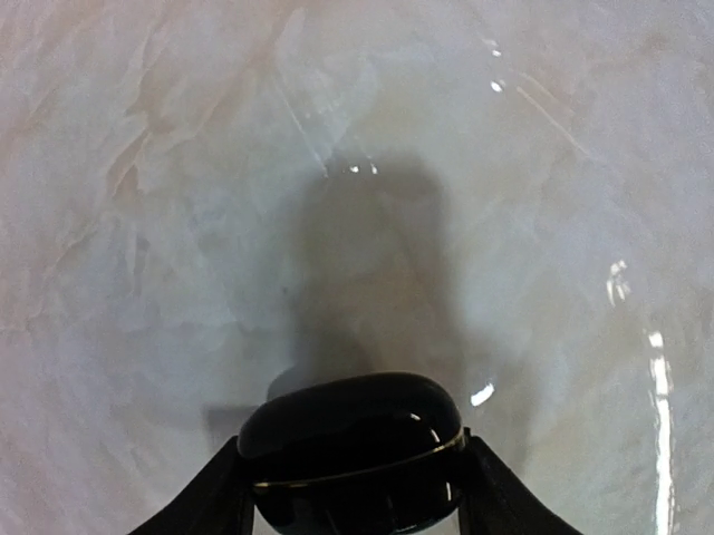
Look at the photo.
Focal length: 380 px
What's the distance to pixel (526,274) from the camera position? 0.100 m.
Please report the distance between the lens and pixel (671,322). 0.100 m.
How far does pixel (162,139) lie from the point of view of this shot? 0.098 m.
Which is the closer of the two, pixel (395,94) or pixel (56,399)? Pixel (395,94).
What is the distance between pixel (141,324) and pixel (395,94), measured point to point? 0.103 m.
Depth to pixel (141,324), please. 0.107 m.
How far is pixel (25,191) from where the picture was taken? 0.102 m.
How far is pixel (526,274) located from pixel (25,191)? 0.173 m.
